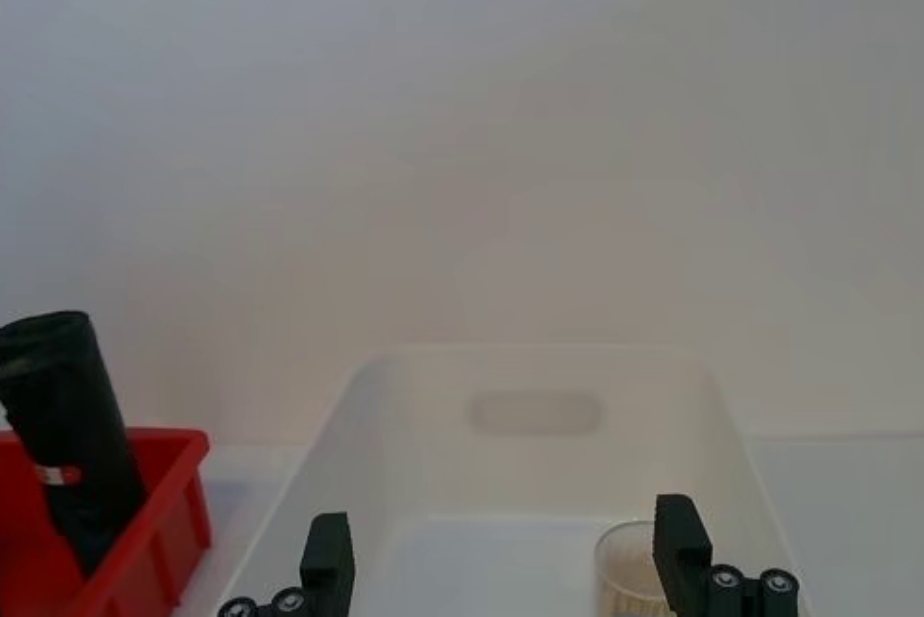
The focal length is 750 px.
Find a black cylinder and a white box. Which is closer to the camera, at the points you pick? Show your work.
Black cylinder: pixel (49, 383), depth ~ 35.0 cm
White box: pixel (481, 463), depth ~ 44.9 cm
Comparison: 35.0 < 44.9
Closer: black cylinder
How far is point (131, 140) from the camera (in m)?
0.47
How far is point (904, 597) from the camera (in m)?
0.38
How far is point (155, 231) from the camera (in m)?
0.50
